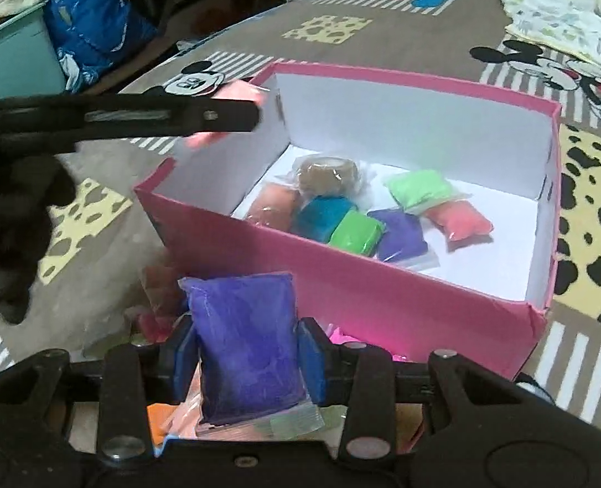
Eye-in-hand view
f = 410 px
Can you tell how far the teal bin @ (18, 57) is from the camera?
Options: 86.5 centimeters | 152.5 centimeters
Answer: 86.5 centimeters
Depth comparison between the purple clay packet @ (244, 345) and the spot at (346, 118): which is farther?
Options: the purple clay packet @ (244, 345) | the spot at (346, 118)
Answer: the spot at (346, 118)
Do you think the spot at (68, 4) or the spot at (515, 77) is closer to the camera?
Options: the spot at (515, 77) | the spot at (68, 4)
Answer: the spot at (515, 77)
What's the camera's distance to the spot at (358, 70)?
Options: 35.1 centimeters | 18.8 centimeters
Answer: 35.1 centimeters
What's the straight distance from the spot at (515, 77) over to the purple clay packet @ (244, 345)?
Options: 109.1 centimeters | 56.8 centimeters
Answer: 56.8 centimeters
In this picture, how far from the camera is the spot at (151, 10)?
Options: 133.2 centimeters | 449.6 centimeters | 72.5 centimeters | 244.7 centimeters
Answer: 133.2 centimeters
Quick one: the spot at (18, 43) nearer the lens than the spot at (422, 177)?
Options: Yes | No
Answer: No
